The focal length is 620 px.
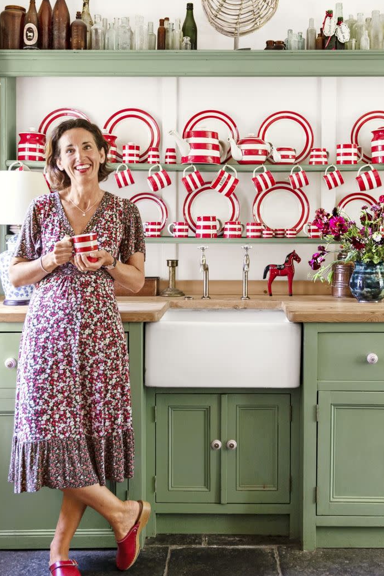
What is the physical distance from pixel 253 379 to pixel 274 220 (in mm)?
1024

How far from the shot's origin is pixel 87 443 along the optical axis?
7.08 ft

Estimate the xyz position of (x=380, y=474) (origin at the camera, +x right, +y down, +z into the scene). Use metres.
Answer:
(0.75, 0.74, 2.49)

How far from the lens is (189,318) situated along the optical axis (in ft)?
9.56

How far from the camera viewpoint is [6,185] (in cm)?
268

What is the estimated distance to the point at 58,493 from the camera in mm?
2493

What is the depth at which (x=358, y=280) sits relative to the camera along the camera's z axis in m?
2.70

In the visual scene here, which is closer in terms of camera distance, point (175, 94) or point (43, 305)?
point (43, 305)

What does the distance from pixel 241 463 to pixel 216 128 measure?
5.43 feet

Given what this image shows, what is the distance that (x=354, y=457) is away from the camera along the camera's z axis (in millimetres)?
2483

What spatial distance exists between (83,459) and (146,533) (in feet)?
2.26

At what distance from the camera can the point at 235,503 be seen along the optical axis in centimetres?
262

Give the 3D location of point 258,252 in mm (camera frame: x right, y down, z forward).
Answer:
(351, -190, 3259)

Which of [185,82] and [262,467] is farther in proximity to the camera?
[185,82]

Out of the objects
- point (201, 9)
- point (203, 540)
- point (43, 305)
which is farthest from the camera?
point (201, 9)

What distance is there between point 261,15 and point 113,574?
2.57 m

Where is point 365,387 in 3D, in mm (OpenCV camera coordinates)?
(686, 391, 2461)

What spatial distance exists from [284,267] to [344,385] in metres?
0.79

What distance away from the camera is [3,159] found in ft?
10.1

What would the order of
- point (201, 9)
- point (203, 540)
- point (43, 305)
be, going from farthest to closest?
point (201, 9) > point (203, 540) > point (43, 305)

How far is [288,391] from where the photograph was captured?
259 centimetres

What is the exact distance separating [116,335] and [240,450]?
2.65ft

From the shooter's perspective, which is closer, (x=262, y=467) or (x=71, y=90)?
(x=262, y=467)
